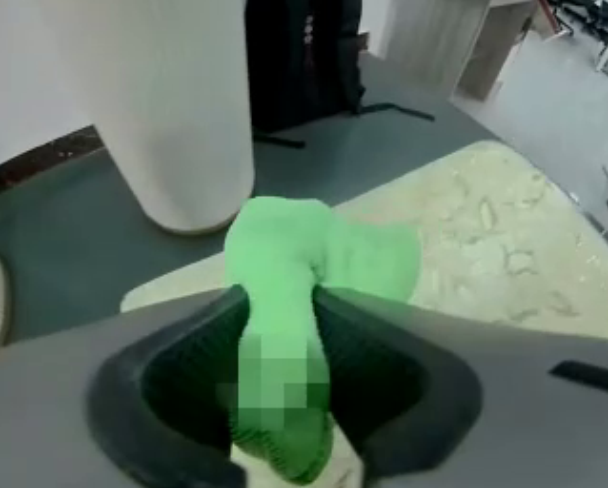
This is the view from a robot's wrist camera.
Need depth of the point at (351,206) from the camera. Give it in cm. I'd estimate 18.9 centimeters.
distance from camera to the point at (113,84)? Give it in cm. It's roughly 25.8 centimeters from the lens.
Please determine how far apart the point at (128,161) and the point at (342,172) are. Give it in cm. Around 51.2 centimeters, point to point.
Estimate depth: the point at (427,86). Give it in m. About 0.938 meters.
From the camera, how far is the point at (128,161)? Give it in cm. That's 38.9 centimeters.
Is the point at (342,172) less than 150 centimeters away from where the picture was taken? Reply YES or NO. YES
